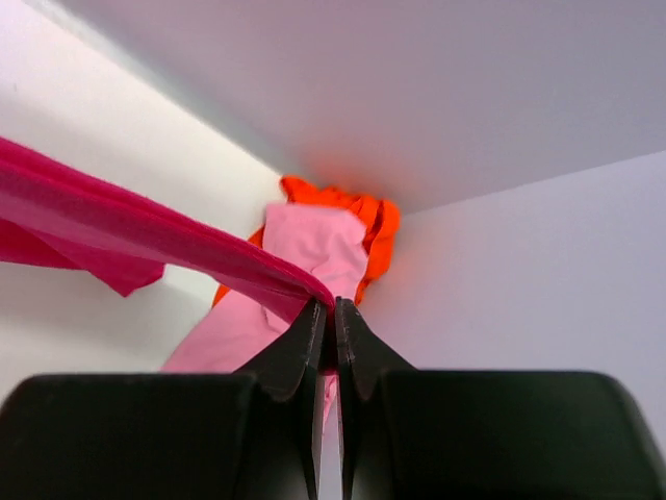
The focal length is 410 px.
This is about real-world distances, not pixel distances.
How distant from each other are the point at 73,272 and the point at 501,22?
45.9cm

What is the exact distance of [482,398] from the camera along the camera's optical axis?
1.28 inches

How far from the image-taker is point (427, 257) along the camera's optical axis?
603mm

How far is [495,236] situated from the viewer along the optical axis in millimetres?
533

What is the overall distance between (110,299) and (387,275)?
38.8 centimetres

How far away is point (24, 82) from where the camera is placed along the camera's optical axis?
40.5 cm

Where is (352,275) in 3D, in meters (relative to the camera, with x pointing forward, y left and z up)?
(0.565, -0.031, -0.037)

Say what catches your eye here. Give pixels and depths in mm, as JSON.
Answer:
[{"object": "orange t-shirt", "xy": [369, 219], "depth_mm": 585}, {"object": "pale pink t-shirt", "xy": [313, 245], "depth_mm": 527}]

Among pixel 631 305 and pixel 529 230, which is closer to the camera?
pixel 631 305

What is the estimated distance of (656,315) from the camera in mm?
373

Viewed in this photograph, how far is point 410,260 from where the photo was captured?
0.62 metres

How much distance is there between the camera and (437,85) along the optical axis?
0.42 meters

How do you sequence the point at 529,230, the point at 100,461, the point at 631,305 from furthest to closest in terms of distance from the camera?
1. the point at 529,230
2. the point at 631,305
3. the point at 100,461

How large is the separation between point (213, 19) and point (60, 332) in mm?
346

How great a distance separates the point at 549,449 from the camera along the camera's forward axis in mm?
30

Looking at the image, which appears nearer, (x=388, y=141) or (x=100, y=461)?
(x=100, y=461)

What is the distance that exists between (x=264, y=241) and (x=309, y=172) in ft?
0.47

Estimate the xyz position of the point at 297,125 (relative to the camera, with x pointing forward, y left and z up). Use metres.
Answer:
(0.530, 0.042, 0.159)
